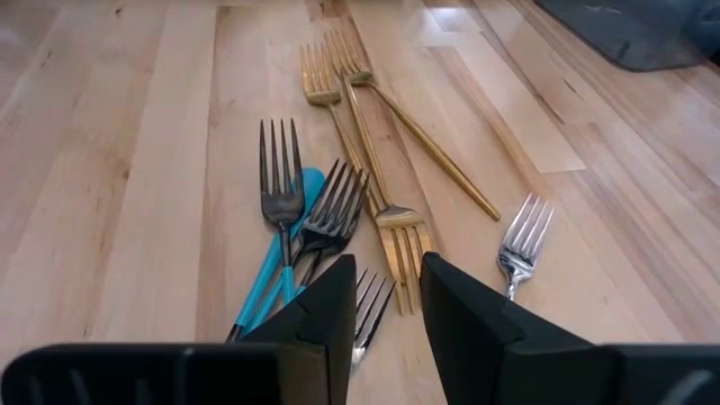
Question: Checking: how far is the blue handle seen at [313, 178] from my camera right now?
Answer: About 23.3 cm

Question: I need to point straight at the gold fork seen at [361, 78]. How much left/right, how much up/down?
Answer: Left: 0.8 cm and up: 4.7 cm

Question: Tell me the sideways distance I'd have to cover to line up with the blue handle seen at [313, 178].
Answer: Left: 3.9 cm

Question: How far into the scene is the gold fork seen at [361, 78], counting from the camera?
Answer: About 31.1 cm

Question: For alignment with the silver fork seen at [523, 240], would you move the gripper left or right?
Answer: Right

Question: What's the approach-axis offset to the silver fork seen at [523, 240] from the fingertips?
Answer: About 10.6 cm

